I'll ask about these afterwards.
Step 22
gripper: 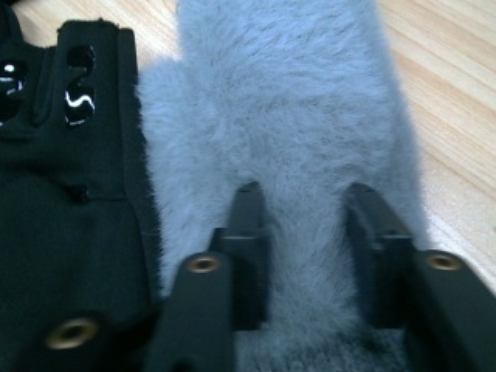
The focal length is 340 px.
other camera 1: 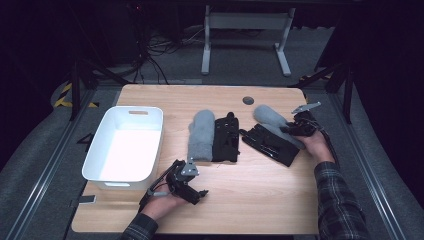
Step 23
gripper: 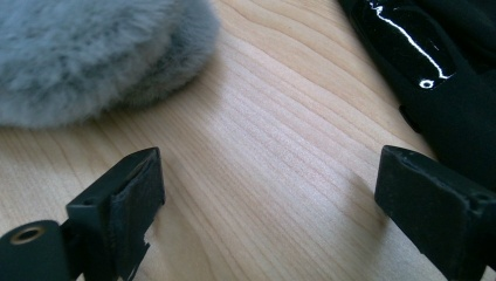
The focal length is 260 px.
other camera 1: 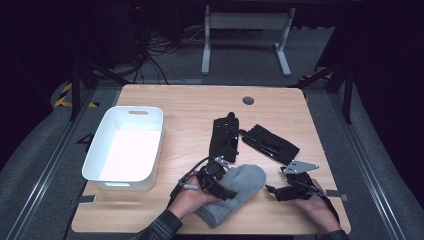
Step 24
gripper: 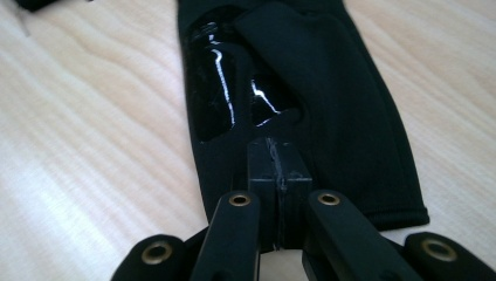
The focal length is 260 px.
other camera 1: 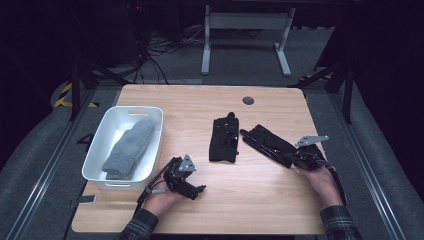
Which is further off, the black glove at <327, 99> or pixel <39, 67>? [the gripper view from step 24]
Pixel <39, 67>.
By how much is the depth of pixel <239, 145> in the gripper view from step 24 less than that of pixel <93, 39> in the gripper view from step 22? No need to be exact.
3 cm.
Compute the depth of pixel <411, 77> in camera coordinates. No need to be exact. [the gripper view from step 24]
14 cm.
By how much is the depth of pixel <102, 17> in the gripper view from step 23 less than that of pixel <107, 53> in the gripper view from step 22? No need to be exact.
4 cm.
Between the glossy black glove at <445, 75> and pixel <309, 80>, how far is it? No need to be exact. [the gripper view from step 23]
6 cm.
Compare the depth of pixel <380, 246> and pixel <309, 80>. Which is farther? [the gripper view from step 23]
Pixel <309, 80>.
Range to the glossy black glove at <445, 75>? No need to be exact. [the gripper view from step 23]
11 cm.
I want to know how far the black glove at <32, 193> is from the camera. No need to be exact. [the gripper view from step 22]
11 cm.
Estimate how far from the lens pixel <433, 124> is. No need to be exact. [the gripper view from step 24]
13 cm.
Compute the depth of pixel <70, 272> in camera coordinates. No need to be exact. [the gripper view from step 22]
11 cm.
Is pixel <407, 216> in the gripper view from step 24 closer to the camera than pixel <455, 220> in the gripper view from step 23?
No.
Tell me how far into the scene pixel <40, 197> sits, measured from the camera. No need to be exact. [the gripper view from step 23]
10 cm.
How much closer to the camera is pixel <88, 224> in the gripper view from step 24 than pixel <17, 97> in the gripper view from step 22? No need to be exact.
2 cm.
